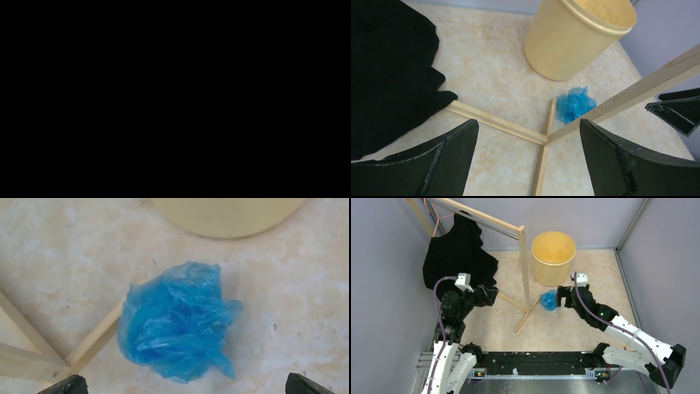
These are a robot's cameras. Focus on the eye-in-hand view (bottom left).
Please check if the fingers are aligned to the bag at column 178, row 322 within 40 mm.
No
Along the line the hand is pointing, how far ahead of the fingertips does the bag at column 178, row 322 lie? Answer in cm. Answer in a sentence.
Looking down the gripper's axis, the fingertips are behind the bag at column 178, row 322 by 12.2 cm.
